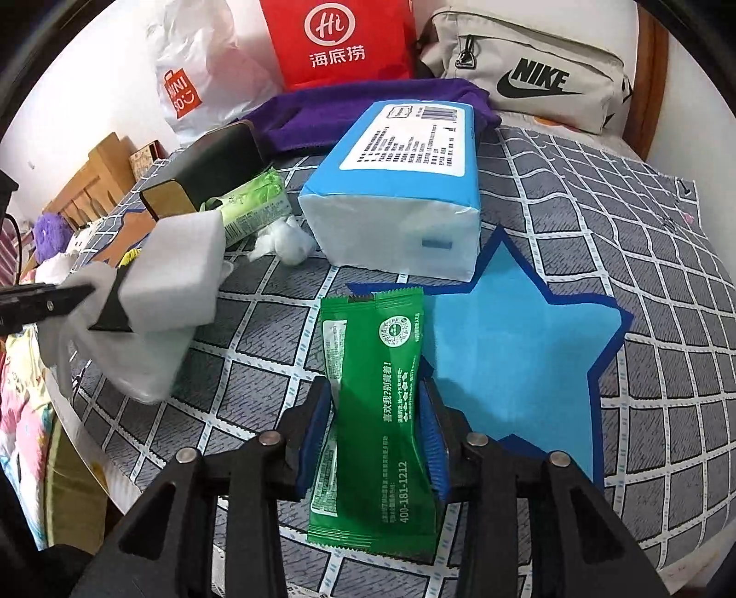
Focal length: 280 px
farther from lens, pixel (584, 215) or pixel (365, 437):
pixel (584, 215)
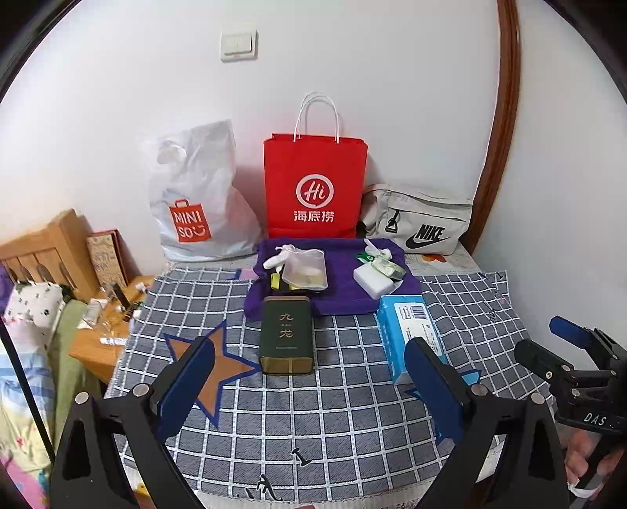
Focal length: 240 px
farther from lens, pixel (487, 379) or pixel (202, 112):
pixel (202, 112)
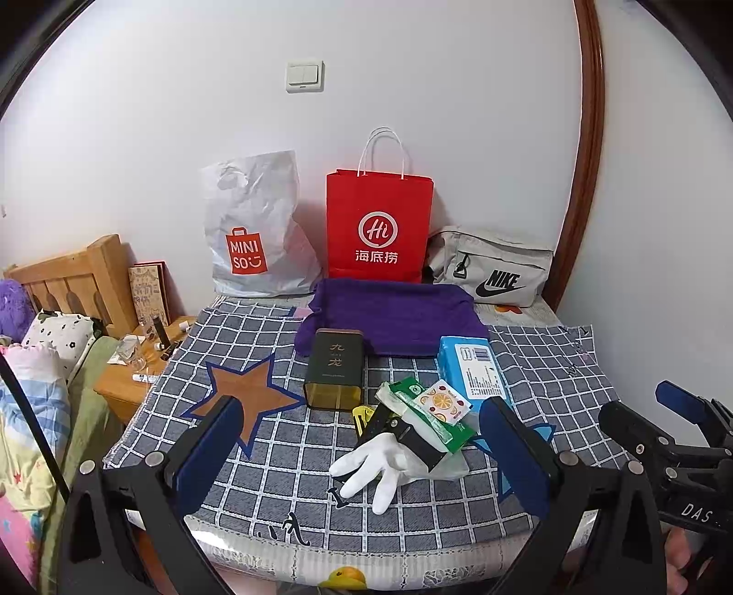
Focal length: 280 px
farther from lens, pixel (281, 150) or pixel (354, 448):
pixel (281, 150)
